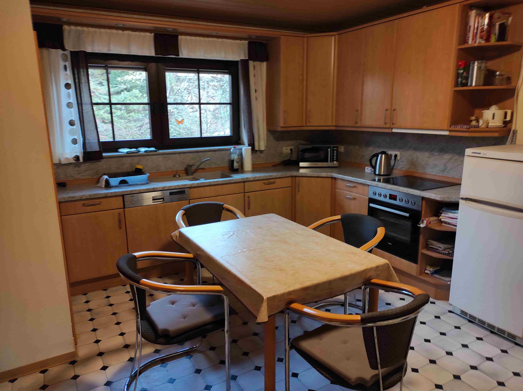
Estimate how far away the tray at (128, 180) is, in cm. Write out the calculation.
Edge pixels: (104, 181), (148, 176)
Actual size ≈ 42.8 cm
Size in the image = √((148 − 104)² + (181 − 176)²) = 44 px
Focal length ≈ 380 px
Depth = focal length × actual size / size in the image = 380 × 42.8 / 44 = 369.6 cm
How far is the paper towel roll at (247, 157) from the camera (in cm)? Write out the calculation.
Edge pixels: (246, 146), (247, 171)
Actual size ≈ 28.7 cm
Size in the image = √((247 − 246)² + (171 − 146)²) = 25 px
Depth = focal length × actual size / size in the image = 380 × 28.7 / 25 = 436.2 cm
